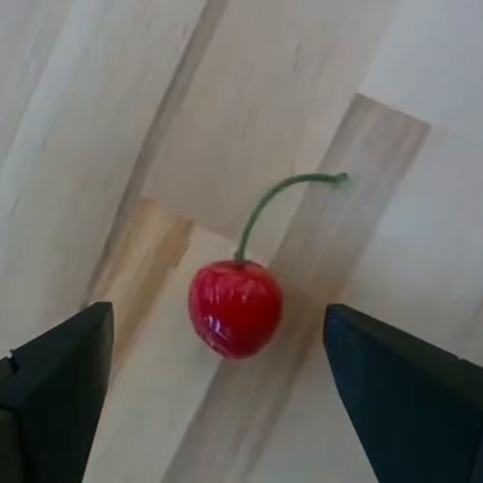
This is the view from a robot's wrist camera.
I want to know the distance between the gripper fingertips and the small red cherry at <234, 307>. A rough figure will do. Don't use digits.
One centimetre.
